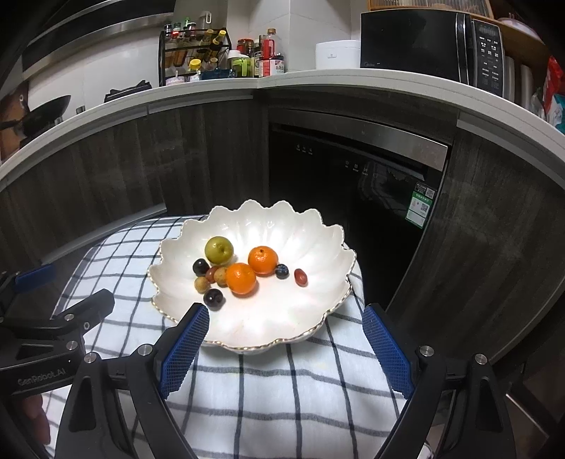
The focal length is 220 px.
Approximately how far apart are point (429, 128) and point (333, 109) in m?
0.247

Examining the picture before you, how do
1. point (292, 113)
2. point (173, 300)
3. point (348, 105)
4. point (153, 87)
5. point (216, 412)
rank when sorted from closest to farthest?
1. point (216, 412)
2. point (173, 300)
3. point (348, 105)
4. point (292, 113)
5. point (153, 87)

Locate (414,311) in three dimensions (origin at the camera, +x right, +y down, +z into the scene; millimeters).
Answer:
(319, 168, 451)

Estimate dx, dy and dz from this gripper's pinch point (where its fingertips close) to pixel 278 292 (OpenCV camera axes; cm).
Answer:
(-1.1, 3.4, 18.2)

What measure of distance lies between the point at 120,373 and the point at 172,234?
0.427m

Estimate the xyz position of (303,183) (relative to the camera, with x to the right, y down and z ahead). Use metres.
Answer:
(0.056, -0.188, 0.663)

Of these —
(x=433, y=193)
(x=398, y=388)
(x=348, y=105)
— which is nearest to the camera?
(x=398, y=388)

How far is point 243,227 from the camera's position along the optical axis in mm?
396

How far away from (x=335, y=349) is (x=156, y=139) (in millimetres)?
707

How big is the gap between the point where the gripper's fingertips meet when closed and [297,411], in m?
0.149

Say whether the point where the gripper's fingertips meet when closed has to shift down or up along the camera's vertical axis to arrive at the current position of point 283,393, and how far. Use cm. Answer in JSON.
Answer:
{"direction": "down", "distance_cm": 12.7}

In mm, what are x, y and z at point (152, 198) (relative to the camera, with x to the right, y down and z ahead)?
(-450, -150, 624)

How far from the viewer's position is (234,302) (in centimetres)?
29.5

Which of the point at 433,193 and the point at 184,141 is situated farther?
the point at 184,141

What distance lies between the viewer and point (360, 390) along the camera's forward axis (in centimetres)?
19.1

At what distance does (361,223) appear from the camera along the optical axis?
52.5 cm

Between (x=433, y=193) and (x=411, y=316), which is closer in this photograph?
(x=433, y=193)

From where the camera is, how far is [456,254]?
0.322m

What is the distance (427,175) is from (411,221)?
0.106m

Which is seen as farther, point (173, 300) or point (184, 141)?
point (184, 141)

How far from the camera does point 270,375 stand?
0.709 feet

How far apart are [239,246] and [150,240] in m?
0.216

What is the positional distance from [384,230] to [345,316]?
0.277 m

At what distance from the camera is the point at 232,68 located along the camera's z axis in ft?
2.292

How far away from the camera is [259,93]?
63.6 cm

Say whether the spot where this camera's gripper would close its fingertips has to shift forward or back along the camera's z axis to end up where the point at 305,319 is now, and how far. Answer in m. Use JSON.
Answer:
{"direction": "forward", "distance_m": 0.130}

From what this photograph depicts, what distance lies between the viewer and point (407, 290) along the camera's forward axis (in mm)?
459
